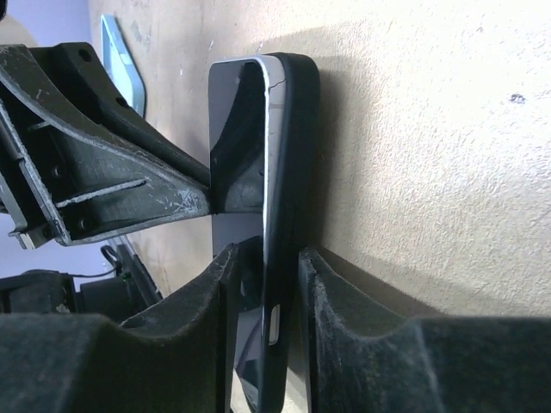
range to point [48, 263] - 27in
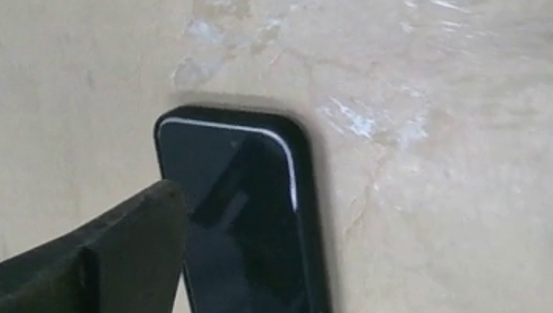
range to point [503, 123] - 9in
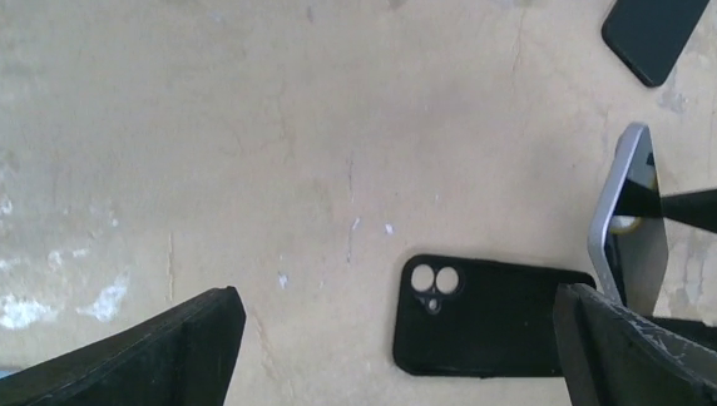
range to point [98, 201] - 11in
